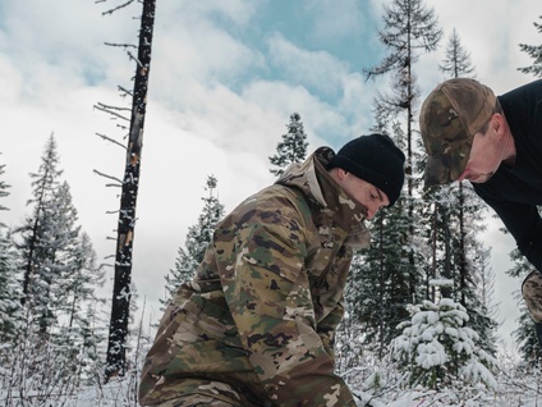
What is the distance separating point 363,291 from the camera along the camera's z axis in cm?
1943

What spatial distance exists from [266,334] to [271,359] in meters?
0.08

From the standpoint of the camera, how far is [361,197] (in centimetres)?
236

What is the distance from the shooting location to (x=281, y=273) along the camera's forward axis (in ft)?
6.34

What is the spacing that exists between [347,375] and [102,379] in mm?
3617

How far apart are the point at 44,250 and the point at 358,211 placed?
30.0m

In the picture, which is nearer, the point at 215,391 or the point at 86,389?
the point at 215,391

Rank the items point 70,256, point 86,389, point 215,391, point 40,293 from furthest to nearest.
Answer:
point 70,256, point 40,293, point 86,389, point 215,391

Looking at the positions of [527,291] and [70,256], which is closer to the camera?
[527,291]

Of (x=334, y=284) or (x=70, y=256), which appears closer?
(x=334, y=284)

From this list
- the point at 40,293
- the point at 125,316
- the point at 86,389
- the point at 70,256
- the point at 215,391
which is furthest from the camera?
the point at 70,256

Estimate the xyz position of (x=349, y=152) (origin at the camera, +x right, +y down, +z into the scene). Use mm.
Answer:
(364, -224, 2393)

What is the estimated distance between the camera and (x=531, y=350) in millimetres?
16827

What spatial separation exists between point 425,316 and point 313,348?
6.33m

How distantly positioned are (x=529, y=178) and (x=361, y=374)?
17.3 feet

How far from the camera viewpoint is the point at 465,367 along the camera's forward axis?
23.3 feet

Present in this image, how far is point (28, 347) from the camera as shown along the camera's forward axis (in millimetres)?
4996

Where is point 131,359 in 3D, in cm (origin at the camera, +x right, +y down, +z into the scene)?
(-166, 196, 695)

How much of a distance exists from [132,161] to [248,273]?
790 centimetres

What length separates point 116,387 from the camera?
239 inches

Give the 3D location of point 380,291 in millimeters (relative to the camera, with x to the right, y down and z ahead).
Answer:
(3933, 3128, 18400)

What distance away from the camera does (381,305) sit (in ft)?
57.9

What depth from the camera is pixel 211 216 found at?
85.7ft
